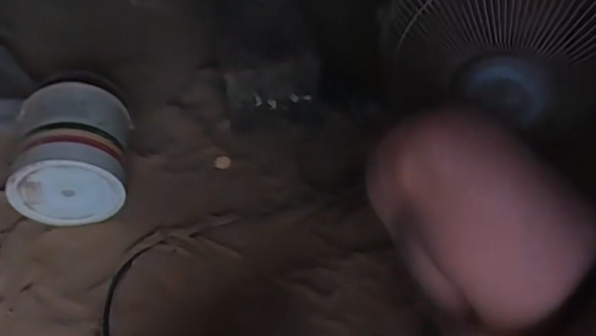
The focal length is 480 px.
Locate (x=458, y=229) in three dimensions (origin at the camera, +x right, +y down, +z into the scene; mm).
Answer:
(115, 44, 346)

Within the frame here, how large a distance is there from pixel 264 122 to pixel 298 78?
119 mm

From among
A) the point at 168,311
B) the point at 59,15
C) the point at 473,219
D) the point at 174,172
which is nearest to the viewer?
the point at 473,219

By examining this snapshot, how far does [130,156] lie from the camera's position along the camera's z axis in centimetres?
93.7

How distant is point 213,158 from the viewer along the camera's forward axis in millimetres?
951

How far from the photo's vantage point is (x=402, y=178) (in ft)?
1.183

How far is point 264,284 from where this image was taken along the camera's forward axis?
30.17 inches

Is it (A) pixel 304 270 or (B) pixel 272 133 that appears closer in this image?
(A) pixel 304 270

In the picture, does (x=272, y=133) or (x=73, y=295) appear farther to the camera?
(x=272, y=133)

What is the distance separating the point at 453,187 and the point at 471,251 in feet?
0.156

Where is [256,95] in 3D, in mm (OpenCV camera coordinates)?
(-82, -142, 937)

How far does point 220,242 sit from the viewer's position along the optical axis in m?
0.833

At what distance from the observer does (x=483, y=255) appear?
0.342 m

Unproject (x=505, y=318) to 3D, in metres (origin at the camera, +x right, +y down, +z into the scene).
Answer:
(0.152, 0.110, 0.354)

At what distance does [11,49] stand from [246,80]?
56.8cm

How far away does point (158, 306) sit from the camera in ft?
2.440

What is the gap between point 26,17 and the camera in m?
1.166

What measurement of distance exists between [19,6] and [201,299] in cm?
89.7

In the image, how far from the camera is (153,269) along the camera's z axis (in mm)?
785

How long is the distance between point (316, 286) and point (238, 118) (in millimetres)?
401

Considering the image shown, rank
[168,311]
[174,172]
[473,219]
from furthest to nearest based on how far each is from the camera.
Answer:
[174,172] → [168,311] → [473,219]

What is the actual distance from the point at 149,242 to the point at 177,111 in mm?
336

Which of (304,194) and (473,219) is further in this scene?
(304,194)
